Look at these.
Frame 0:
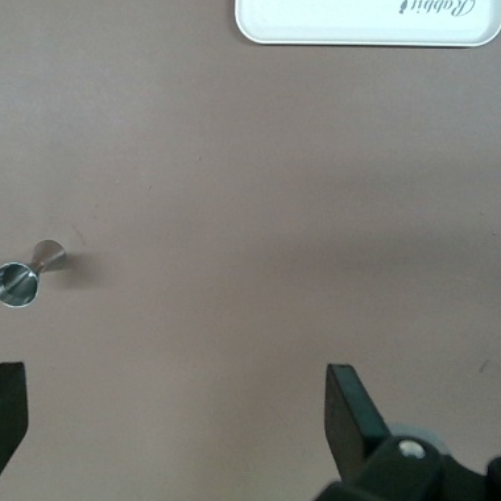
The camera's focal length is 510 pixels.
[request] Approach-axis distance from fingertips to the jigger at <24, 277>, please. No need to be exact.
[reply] 356 mm
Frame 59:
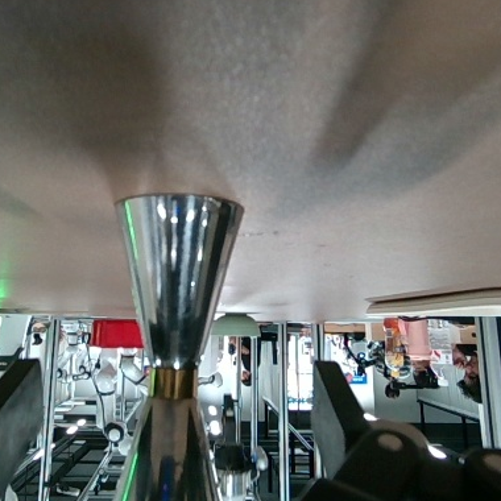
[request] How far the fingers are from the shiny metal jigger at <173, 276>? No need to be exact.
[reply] 44 mm
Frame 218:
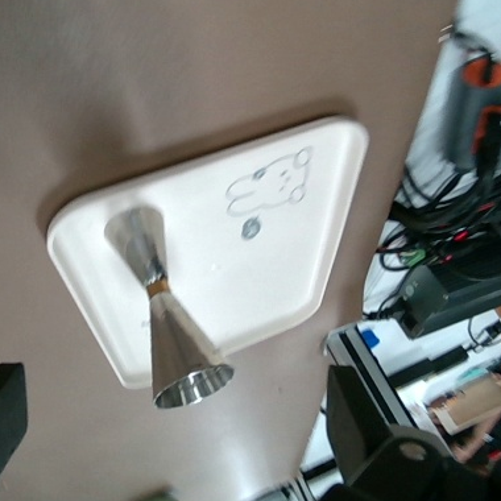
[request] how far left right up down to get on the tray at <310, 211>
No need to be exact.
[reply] 92 mm right, 33 mm up
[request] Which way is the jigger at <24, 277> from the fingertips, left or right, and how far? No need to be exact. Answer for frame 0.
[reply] 179 mm left
